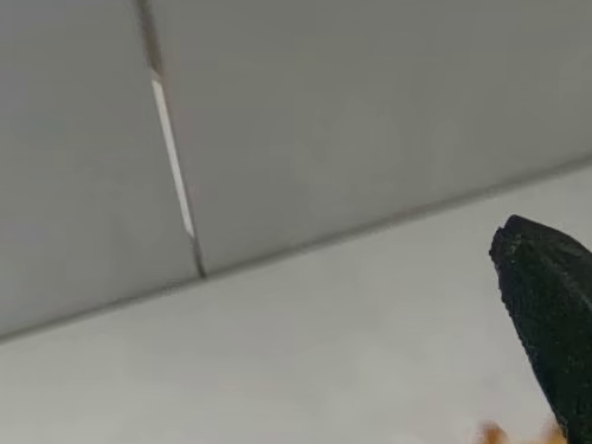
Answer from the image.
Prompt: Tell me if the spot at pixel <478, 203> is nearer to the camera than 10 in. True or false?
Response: False.

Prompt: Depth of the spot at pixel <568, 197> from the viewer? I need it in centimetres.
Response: About 48.4 cm.

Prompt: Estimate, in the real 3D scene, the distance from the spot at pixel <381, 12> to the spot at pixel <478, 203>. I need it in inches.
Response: About 6.4 in.

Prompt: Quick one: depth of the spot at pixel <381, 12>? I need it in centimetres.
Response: About 36.4 cm.

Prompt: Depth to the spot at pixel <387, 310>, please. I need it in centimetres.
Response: About 43.4 cm.

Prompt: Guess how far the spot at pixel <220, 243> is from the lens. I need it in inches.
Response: About 17.2 in.

